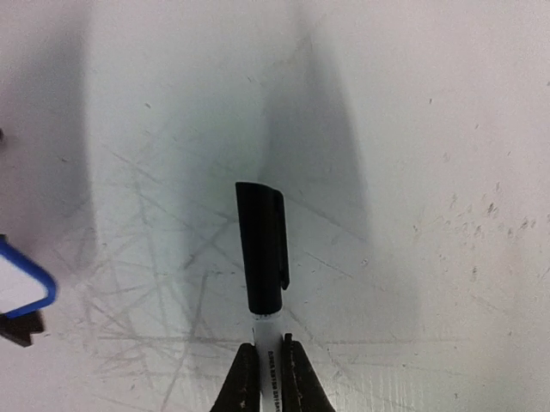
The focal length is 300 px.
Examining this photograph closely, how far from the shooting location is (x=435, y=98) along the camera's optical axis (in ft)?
0.437

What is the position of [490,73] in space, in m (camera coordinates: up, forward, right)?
(0.079, 0.131, 0.132)

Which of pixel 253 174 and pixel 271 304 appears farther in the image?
pixel 253 174

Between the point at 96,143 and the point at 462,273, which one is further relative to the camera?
the point at 96,143

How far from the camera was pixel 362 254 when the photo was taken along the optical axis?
12.9cm

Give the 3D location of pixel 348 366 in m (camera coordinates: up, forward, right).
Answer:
(-0.076, 0.122, 0.037)

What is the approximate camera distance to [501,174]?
0.405ft

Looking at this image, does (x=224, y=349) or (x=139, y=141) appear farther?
(x=139, y=141)

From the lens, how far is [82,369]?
0.453 feet

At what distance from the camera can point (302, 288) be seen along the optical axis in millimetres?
130

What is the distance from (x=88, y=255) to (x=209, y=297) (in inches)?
3.04

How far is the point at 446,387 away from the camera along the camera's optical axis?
0.370 ft

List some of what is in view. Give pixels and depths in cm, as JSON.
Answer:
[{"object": "marker", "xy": [262, 249], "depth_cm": 9.1}]

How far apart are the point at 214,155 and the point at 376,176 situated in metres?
0.079

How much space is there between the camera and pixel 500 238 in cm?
11.9

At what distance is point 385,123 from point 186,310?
5.29 inches

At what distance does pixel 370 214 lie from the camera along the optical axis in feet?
0.428

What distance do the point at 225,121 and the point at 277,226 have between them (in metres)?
0.075
